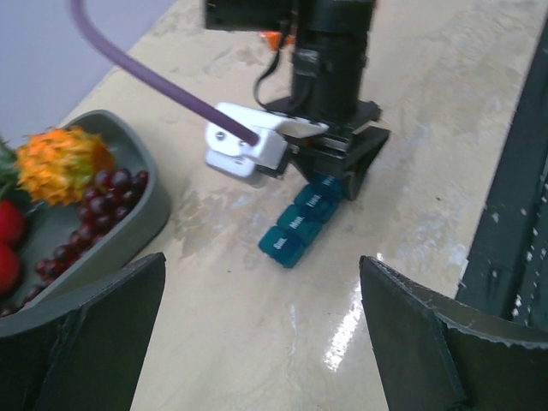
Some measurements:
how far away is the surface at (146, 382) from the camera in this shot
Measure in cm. Approximately 31.8 centimeters.
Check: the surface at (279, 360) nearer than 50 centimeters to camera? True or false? true
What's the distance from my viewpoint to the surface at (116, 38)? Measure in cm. The depth is 67.2 centimeters.
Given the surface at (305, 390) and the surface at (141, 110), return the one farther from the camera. The surface at (141, 110), I'd say.
